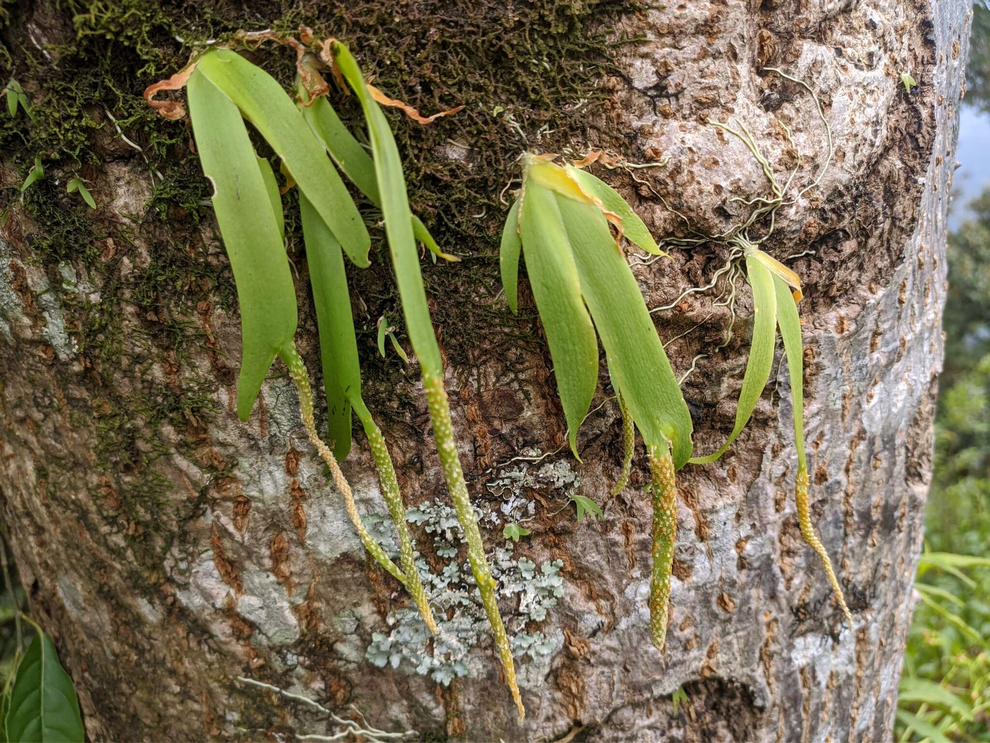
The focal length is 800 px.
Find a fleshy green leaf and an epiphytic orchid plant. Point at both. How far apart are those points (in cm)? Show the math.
Fleshy green leaf: at (244, 235), depth ≈ 22.3 cm
Epiphytic orchid plant: at (324, 243), depth ≈ 23.7 cm
Difference across the image ≈ 1.9 cm
Depth difference = 23.7 - 22.3 = 1.4 cm
Distance = √(difference across the image² + depth difference²) = √(1.9² + 1.4²) = 2.4 cm
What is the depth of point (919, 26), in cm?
29.1
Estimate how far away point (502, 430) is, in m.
0.275
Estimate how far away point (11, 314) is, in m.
0.260
